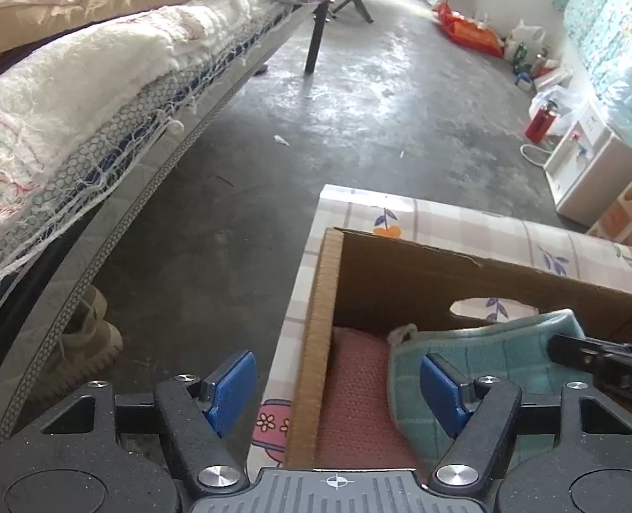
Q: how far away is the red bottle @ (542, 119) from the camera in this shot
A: 132.3 centimetres
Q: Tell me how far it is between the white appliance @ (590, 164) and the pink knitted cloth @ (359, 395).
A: 112.9 centimetres
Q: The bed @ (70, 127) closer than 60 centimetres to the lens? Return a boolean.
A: True
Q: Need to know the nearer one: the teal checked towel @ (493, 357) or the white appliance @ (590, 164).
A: The teal checked towel
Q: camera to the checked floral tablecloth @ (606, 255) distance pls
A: 41.9 centimetres
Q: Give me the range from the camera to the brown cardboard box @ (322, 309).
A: 19.8 centimetres
